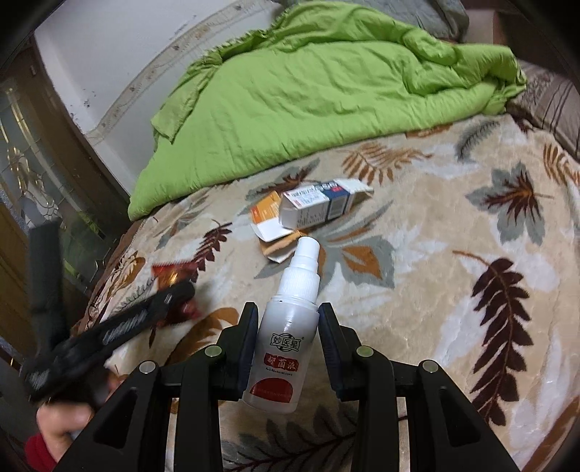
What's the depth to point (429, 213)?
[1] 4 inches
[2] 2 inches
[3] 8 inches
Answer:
3
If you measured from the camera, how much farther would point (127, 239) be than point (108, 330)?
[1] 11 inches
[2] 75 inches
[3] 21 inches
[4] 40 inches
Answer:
3
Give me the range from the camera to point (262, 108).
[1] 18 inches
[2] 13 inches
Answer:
1
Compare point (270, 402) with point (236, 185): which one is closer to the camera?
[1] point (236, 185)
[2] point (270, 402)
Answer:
2
